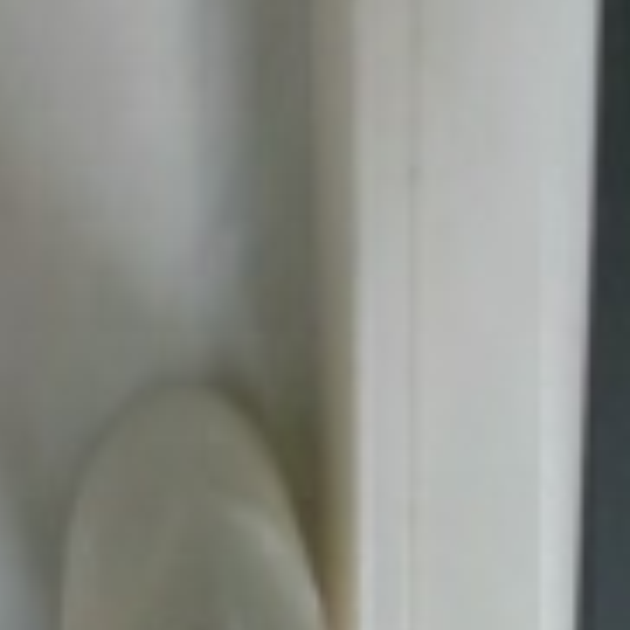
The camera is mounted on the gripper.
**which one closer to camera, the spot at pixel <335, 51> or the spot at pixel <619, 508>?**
spot at pixel <335, 51>

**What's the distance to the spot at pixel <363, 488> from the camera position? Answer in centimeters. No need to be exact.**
12

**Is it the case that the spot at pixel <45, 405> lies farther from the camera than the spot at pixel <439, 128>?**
Yes

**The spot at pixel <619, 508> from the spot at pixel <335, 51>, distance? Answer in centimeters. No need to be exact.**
7

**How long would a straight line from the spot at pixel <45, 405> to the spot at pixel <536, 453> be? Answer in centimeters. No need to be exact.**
6

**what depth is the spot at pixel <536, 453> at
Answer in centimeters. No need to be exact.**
13

